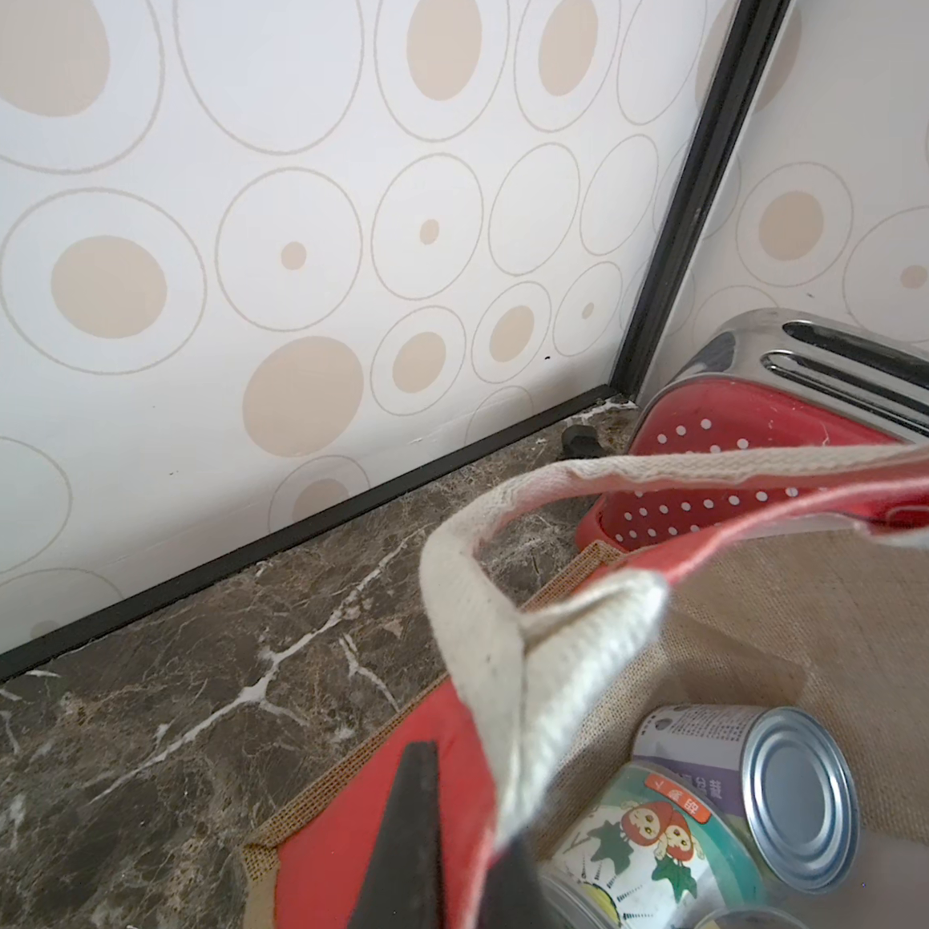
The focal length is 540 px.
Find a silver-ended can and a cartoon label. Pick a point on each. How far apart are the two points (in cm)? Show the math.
Silver-ended can: at (760, 760), depth ≈ 25.0 cm
Cartoon label: at (653, 857), depth ≈ 24.2 cm
Offset across the image ≈ 6.4 cm
Depth offset = 25.0 - 24.2 = 0.8 cm
Total distance = √(offset across the image² + depth offset²) = √(6.4² + 0.8²) = 6.4 cm
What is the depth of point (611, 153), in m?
0.484
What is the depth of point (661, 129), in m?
0.506
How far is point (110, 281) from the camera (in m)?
0.308
